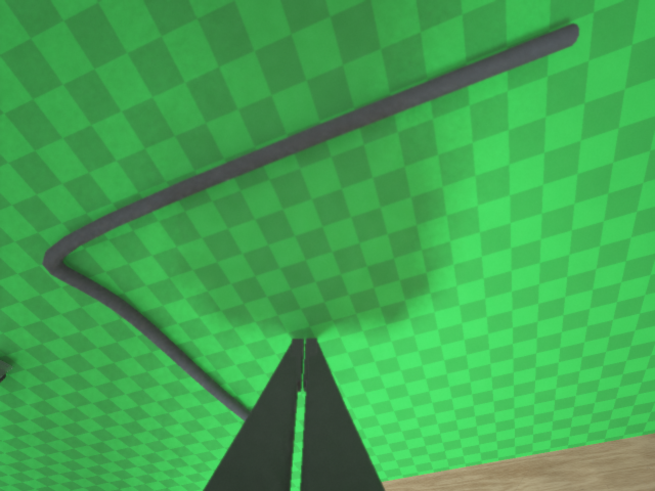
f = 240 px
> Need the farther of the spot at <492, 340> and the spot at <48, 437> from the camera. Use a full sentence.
Ranking the spot at <492, 340> and the spot at <48, 437> by depth, the farther comes out as the spot at <48, 437>.
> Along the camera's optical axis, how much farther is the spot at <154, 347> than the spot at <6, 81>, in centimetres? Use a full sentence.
Relative to the camera, the spot at <154, 347> is deeper than the spot at <6, 81> by 5.6 cm.
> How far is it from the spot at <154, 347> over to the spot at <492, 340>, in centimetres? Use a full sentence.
The real-world distance between the spot at <154, 347> and the spot at <492, 340> is approximately 19.3 cm.
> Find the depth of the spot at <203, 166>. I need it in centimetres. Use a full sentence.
The spot at <203, 166> has a depth from the camera of 9.6 cm.
